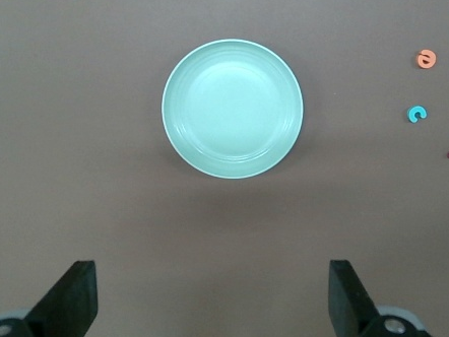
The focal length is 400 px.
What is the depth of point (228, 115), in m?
0.575
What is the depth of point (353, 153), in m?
0.583
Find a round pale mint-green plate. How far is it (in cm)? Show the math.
Pixel: (232, 105)
Opposite edges: (162, 109), (302, 109)
Span in the image = 302 − 162 = 140 px
Actual span ≈ 19.7 cm
Distance = focal length × actual span ÷ span in the image = 400 × 19.7 ÷ 140 = 56.3 cm
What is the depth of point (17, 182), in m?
0.605
